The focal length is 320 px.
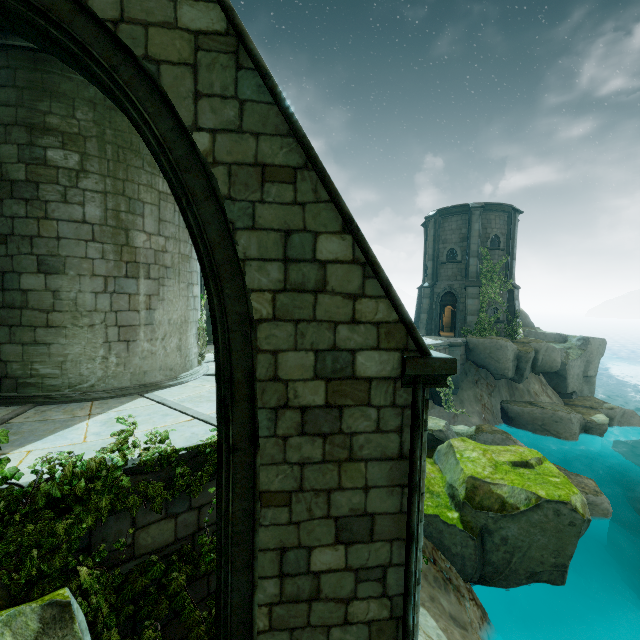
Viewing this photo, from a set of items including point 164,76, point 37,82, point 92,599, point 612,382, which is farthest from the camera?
point 612,382

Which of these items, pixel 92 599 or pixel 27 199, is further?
pixel 27 199

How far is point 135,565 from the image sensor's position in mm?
4211

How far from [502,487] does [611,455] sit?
19.5 meters

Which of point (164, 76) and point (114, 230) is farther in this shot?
point (114, 230)

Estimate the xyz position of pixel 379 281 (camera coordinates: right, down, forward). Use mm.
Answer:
(615, -398, 3309)

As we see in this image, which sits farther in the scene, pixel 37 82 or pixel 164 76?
pixel 37 82

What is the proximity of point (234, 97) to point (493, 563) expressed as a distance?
1087 cm

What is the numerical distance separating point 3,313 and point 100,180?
3578 mm

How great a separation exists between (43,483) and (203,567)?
2.12 meters

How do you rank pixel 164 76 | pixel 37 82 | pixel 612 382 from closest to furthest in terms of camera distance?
1. pixel 164 76
2. pixel 37 82
3. pixel 612 382

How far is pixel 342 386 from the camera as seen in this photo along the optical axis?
3340mm

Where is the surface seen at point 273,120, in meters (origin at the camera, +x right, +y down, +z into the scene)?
(-0.45, -1.94, 3.11)

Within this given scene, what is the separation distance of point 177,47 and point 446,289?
24.1m

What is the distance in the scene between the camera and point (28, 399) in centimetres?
690

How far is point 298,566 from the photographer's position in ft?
11.1

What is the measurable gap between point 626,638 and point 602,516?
3.87 m

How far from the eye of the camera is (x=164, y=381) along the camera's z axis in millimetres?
8531

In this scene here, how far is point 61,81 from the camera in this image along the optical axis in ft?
22.6

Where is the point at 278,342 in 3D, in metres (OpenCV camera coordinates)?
(-0.42, 0.23, 3.23)

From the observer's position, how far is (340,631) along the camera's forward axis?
3.48 m

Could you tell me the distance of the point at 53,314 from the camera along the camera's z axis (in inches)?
278

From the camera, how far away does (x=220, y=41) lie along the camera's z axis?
9.86 ft
